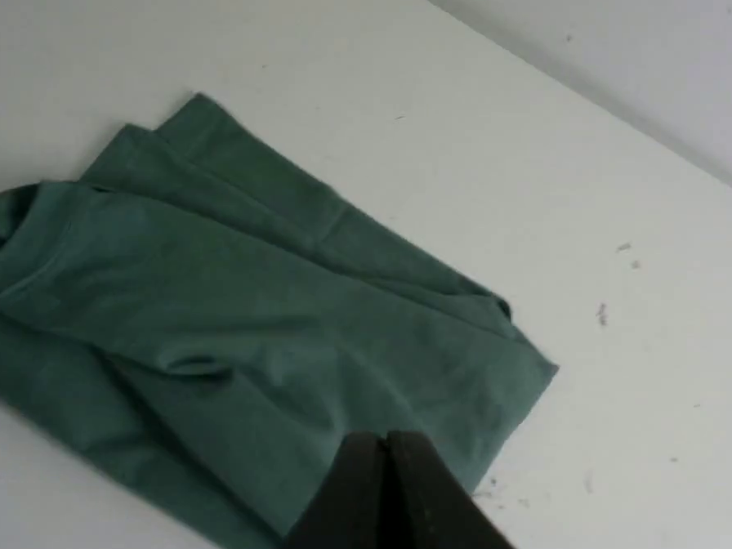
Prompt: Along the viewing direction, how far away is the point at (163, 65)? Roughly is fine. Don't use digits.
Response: fifty-eight centimetres

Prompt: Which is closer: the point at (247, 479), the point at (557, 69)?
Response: the point at (247, 479)

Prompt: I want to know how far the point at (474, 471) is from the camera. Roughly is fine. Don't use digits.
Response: forty-six centimetres

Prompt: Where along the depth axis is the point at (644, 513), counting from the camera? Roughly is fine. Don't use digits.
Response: forty-seven centimetres

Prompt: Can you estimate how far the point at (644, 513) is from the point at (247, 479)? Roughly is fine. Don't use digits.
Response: twenty-five centimetres

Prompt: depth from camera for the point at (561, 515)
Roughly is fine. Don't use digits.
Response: forty-six centimetres

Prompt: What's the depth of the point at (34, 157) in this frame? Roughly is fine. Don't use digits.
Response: fifty-two centimetres

